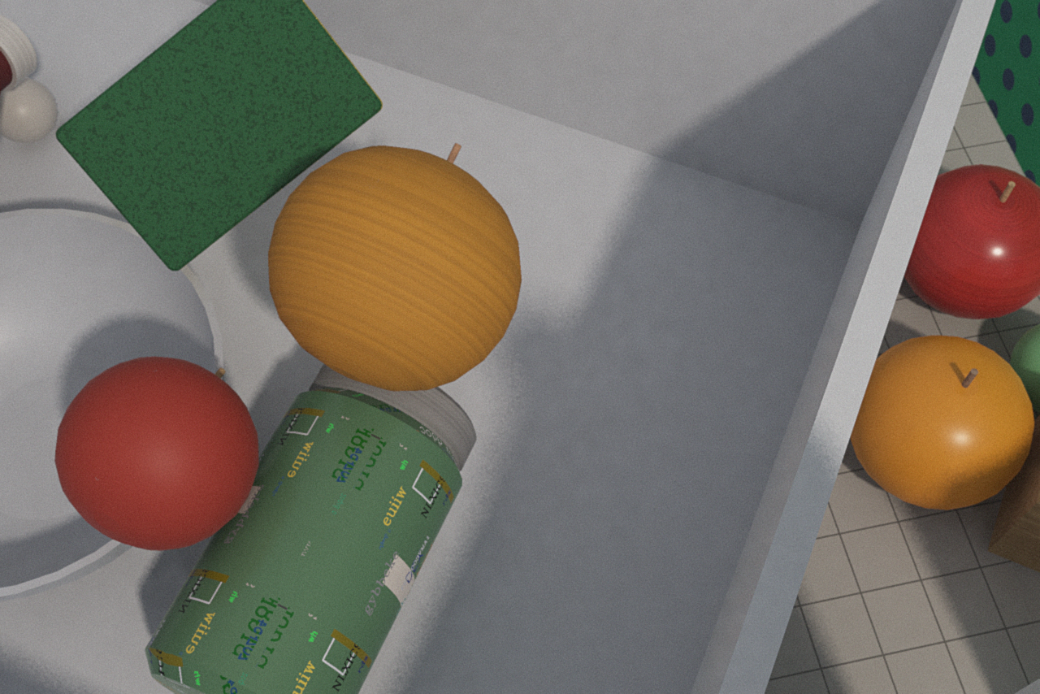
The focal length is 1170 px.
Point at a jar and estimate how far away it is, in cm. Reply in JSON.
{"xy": [318, 545], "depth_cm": 37.6}
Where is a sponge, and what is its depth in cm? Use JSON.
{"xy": [218, 122], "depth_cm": 41.8}
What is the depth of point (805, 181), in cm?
51.5
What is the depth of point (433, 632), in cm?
43.5
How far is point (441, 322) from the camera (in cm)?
35.1
